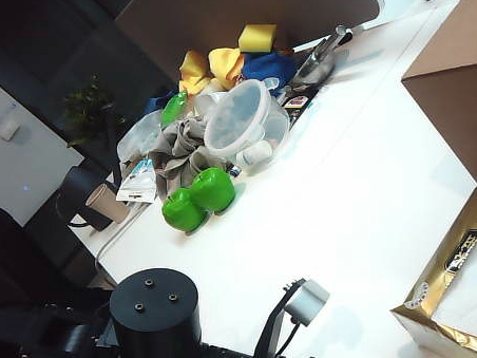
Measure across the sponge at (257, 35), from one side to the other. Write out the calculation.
True size ~ 6.1 cm
Opposite edges: (257, 24), (257, 52)
Apparent size = 52 - 24 = 28 px
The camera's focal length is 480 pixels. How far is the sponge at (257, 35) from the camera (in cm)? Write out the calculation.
Depth = focal length * true size / apparent size = 480 * 6.1 / 28 = 104.6 cm
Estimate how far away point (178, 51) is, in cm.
148.2
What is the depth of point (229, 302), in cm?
68.6
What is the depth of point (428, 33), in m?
0.771
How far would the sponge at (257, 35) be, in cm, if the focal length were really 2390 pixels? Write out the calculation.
Depth = focal length * true size / apparent size = 2390 * 6.1 / 28 = 520.7 cm
